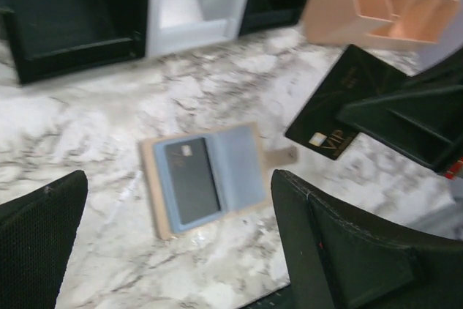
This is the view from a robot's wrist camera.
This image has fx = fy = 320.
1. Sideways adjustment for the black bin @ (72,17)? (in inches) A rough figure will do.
It's 4 in to the left.
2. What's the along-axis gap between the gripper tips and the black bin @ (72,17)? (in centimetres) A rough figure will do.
The black bin @ (72,17) is 21 cm ahead.
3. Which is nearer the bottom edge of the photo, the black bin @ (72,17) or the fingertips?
The fingertips are nearer the bottom of the photo than the black bin @ (72,17).
